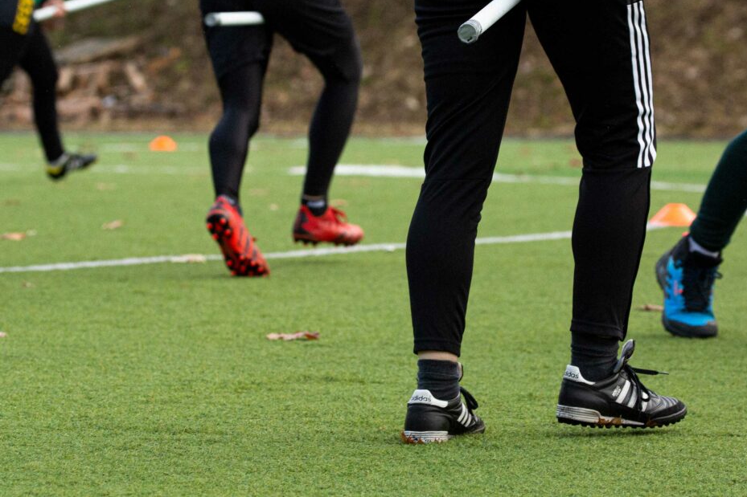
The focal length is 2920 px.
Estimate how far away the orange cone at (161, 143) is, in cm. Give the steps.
Edge pixels: (148, 144), (177, 144)
Physical size ≈ 28.1 cm
Apparent size = 177 − 148 = 29 px
Depth = focal length × physical size / apparent size = 2920 × 28.1 / 29 = 2829.4 cm
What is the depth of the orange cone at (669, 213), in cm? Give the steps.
Edge pixels: (650, 218), (695, 218)
Physical size ≈ 23.8 cm
Apparent size = 695 − 650 = 45 px
Depth = focal length × physical size / apparent size = 2920 × 23.8 / 45 = 1544.4 cm
